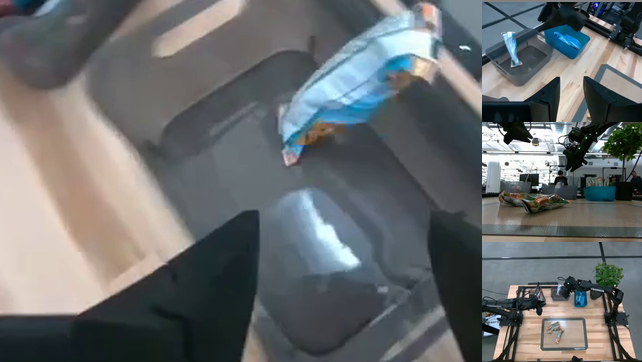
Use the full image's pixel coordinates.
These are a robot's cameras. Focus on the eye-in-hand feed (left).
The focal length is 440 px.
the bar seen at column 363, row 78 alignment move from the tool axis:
2 cm right, 2 cm up.
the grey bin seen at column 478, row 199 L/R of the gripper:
Right.
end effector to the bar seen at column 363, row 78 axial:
11 cm.
